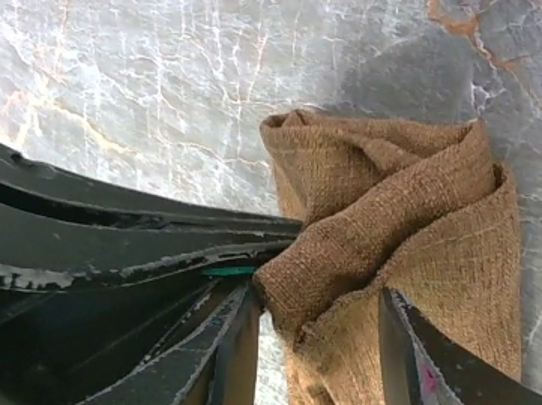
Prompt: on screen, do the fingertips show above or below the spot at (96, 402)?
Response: above

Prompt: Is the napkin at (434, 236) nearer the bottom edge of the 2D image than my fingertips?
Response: no

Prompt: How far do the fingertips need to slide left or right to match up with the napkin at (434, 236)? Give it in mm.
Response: right by 29 mm

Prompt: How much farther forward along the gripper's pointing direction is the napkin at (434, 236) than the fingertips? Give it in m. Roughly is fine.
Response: approx. 0.01 m

